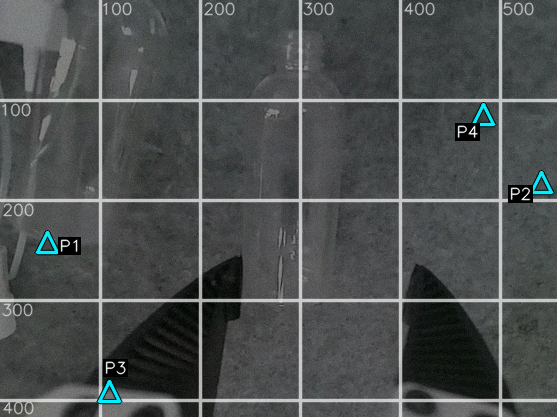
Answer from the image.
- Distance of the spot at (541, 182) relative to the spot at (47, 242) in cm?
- ~25.1 centimetres
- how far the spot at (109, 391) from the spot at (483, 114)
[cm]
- ~19.6 centimetres
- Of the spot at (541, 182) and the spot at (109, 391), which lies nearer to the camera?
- the spot at (109, 391)
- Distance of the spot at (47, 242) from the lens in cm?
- ~18.4 centimetres
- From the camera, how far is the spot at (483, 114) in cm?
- ~19.5 centimetres
